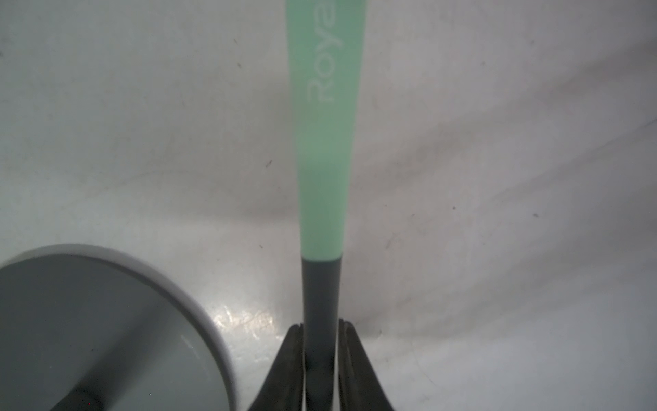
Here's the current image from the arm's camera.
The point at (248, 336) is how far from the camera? roughly 10 cm
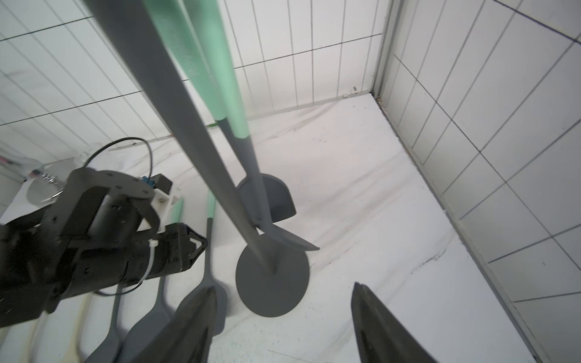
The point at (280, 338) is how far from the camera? roughly 32 cm
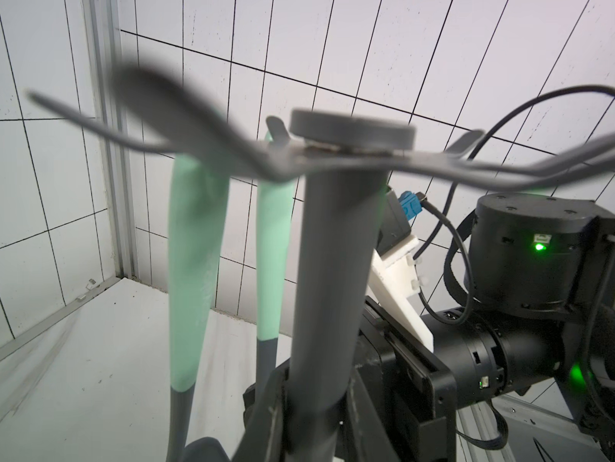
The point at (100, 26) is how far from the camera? roughly 40 cm
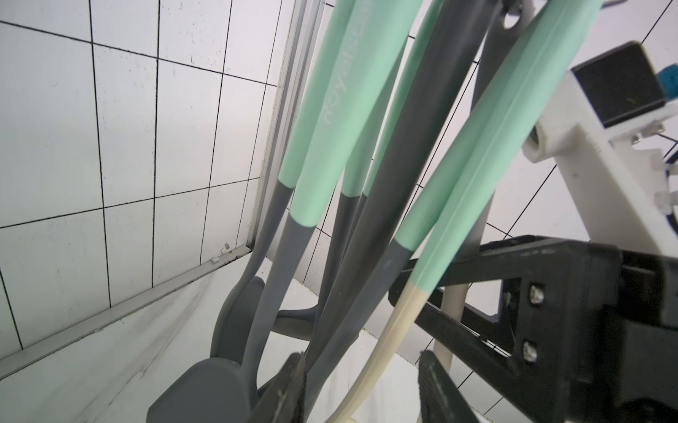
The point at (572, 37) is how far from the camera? roughly 6 cm
